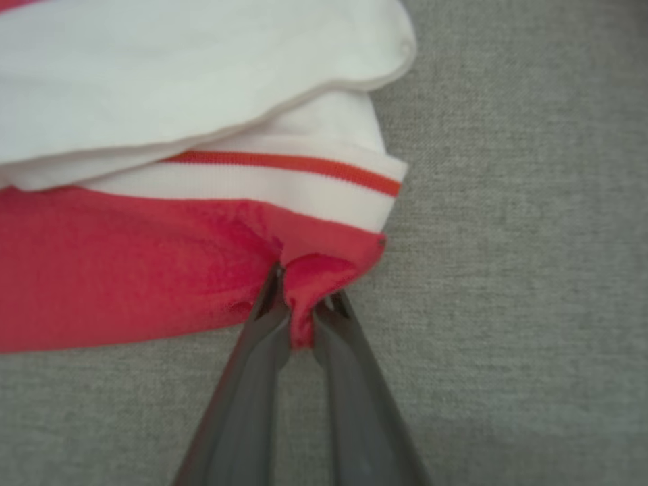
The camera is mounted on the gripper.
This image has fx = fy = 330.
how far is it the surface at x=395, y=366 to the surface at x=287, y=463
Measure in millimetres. 39
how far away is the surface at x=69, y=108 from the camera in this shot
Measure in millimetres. 80
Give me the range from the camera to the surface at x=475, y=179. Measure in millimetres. 102
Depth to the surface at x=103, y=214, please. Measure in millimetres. 91
